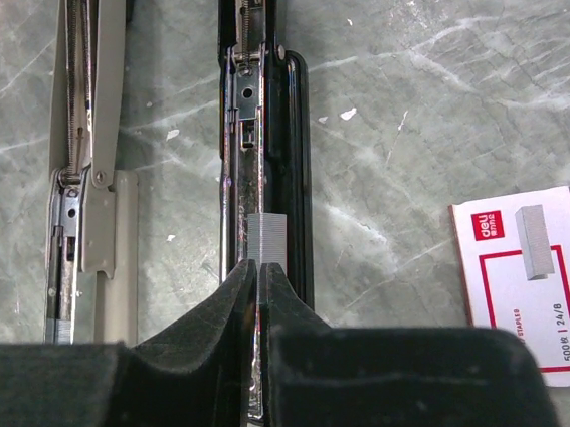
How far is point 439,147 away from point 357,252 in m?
0.053

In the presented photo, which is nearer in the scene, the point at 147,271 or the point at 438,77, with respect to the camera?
the point at 438,77

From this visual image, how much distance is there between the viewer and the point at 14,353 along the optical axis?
0.109ft

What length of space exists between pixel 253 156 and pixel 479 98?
3.57 inches

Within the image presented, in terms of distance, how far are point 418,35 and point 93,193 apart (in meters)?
0.152

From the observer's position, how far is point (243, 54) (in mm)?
169

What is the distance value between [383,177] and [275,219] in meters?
0.051

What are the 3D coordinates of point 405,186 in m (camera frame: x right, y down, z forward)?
(0.049, -0.011, 0.177)

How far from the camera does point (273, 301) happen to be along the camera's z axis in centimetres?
10.2

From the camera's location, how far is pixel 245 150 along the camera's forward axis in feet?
0.544

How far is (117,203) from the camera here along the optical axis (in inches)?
7.91

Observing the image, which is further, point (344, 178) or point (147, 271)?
point (147, 271)

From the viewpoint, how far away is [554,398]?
0.160 meters

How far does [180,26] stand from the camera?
20.7cm

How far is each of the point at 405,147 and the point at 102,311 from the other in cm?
15.3

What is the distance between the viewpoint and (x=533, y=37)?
0.549 feet

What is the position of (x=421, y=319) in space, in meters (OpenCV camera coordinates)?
(0.054, 0.042, 0.173)

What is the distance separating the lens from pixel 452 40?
0.175 m

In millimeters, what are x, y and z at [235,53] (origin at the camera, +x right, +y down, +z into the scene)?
(-19, -62, 170)

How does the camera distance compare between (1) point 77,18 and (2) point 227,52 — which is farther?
(1) point 77,18

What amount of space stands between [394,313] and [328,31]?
0.122 meters
